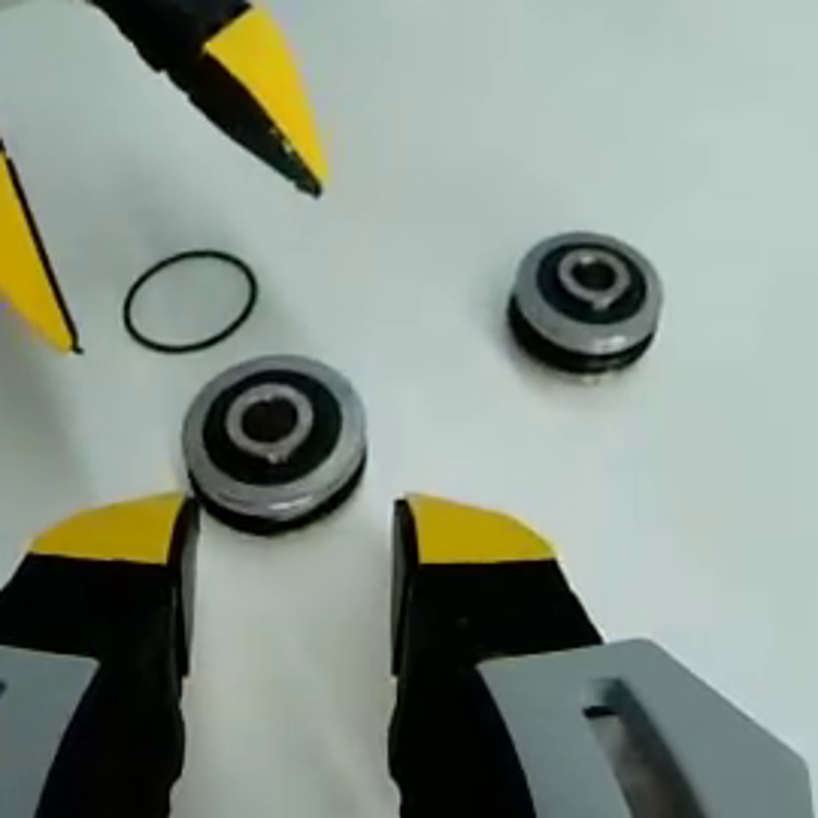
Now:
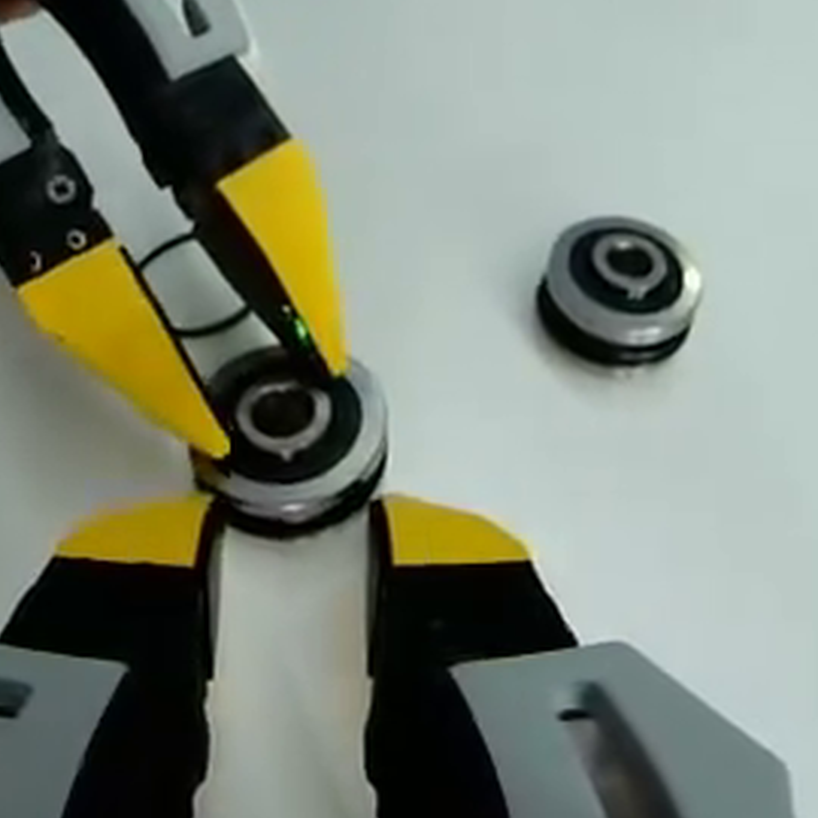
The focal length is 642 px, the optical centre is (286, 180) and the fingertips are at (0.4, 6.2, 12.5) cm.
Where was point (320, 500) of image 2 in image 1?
[304, 499]
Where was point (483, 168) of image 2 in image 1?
[458, 186]
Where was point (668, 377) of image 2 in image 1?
[635, 382]
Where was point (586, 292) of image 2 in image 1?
[552, 305]
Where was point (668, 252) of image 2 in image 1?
[631, 265]
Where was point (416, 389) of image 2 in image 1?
[392, 396]
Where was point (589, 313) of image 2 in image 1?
[555, 324]
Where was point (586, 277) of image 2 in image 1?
[552, 290]
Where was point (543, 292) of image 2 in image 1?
[513, 306]
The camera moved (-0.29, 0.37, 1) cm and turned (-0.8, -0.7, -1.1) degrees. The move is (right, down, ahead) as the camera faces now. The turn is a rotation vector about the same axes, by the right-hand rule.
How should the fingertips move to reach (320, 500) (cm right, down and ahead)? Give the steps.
Same point in image 1: (304, 499)
Lens distortion: too large to triangulate
Depth ≈ 11.0 cm
Right of the camera ≈ 0.6 cm
Down from the camera ≈ 6.0 cm
Offset = (right, down, depth) - fingertips = (0.6, 6.0, 11.0) - (0.4, 6.2, 12.5) = (0.2, -0.2, -1.5) cm
Between the fingers? yes
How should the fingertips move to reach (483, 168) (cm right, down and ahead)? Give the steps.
Same point in image 1: (458, 186)
Lens distortion: small
Without the rotation = (458, 186) rotated by (0.8, 0.7, 1.1) degrees = (466, 180)
Shift in x = 466 - 483 = -17 px
Pixels from centre = 466 - 286 = 180 px
Depth = (focal length * move right - pixels from centre * move ahead) / shift = (642 * (-0.29) - 180 * 1) / (-17) = (-186.18 - 180) / (-17) = -366.18 / (-17) = 21.5 cm
Right of the camera ≈ 6.8 cm
Down from the camera ≈ -0.4 cm
Offset = (right, down, depth) - fingertips = (6.8, -0.4, 21.5) - (0.4, 6.2, 12.5) = (6.4, -6.6, 9.0) cm
Between the fingers? no
